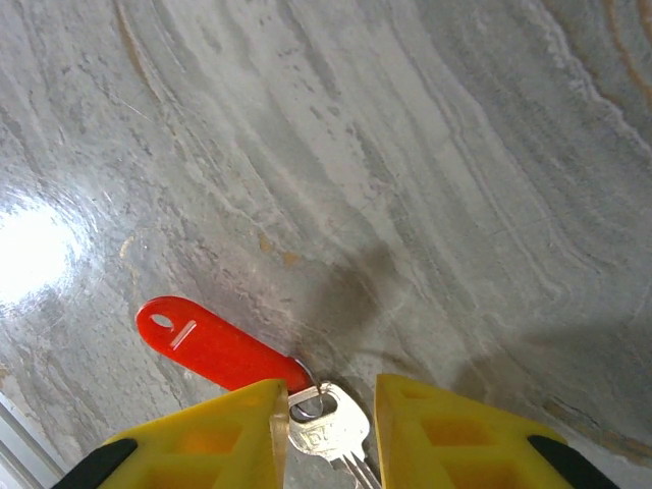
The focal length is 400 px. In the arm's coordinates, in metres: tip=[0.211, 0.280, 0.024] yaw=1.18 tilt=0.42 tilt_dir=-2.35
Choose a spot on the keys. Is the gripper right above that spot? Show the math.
Keys: at (349, 429)
Where the gripper would land: (346, 372)
Gap right in the picture ≈ 0.002 m
Gap up in the picture ≈ -0.018 m
Picture right, in the arm's axes = (cos(yaw), sin(yaw)) = (cos(1.18), sin(1.18)) = (0.381, 0.925)
Picture up, in the arm's axes = (-sin(yaw), cos(yaw)) = (-0.925, 0.381)
Move = gap right × picture right + gap up × picture up = 0.002 × (0.381, 0.925) + (-0.018) × (-0.925, 0.381) = (0.017, -0.005) m
Target = tip + move = (0.211, 0.280) + (0.017, -0.005) = (0.228, 0.275) m
Distance to move = √(0.017² + (-0.005)²) = 0.018 m
Lined up (within 0.02 m)? 0.018 < 0.02, so yes
